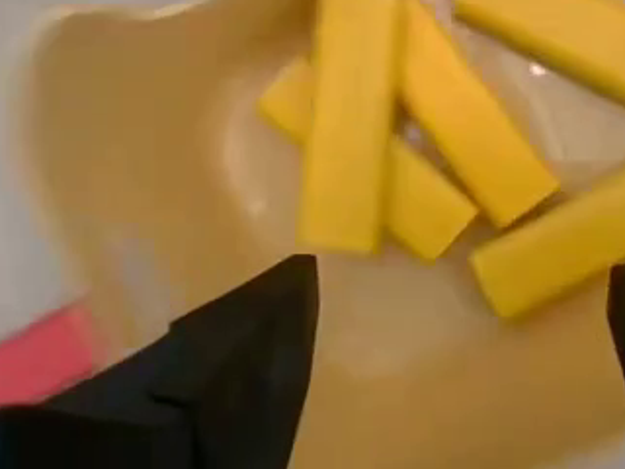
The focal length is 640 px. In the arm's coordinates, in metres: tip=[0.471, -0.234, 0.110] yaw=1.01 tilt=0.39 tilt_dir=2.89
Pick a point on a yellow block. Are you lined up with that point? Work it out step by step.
Yellow block: pixel (584, 34)
Spot straight below the gripper: (478, 233)
Gap right in the picture ~ 0.033 m
Gap up in the picture ~ 0.061 m
Picture right, in the arm's axes = (cos(yaw), sin(yaw)) = (cos(1.01), sin(1.01)) = (0.532, 0.847)
Picture up, in the arm's axes = (-sin(yaw), cos(yaw)) = (-0.847, 0.532)
Move = gap right * picture right + gap up * picture up = 0.033 * (0.532, 0.847) + 0.061 * (-0.847, 0.532) = (-0.034, 0.060) m
Goal = tip + move = (0.471, -0.234) + (-0.034, 0.060) = (0.437, -0.174) m
Distance to move = sqrt((-0.034)**2 + 0.060**2) = 0.069 m
Lined up (within 0.02 m)? 0.069 >= 0.02, so no
